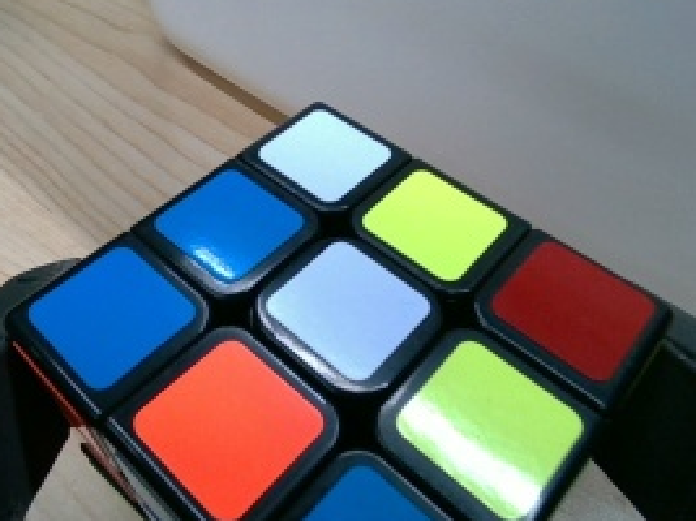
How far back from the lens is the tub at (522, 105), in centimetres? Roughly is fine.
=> 13
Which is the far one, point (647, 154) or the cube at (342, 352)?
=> point (647, 154)
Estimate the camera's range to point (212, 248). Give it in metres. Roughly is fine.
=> 0.08
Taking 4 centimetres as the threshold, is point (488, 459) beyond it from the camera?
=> Yes
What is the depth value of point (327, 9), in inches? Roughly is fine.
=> 6
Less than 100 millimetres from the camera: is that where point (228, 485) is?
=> Yes
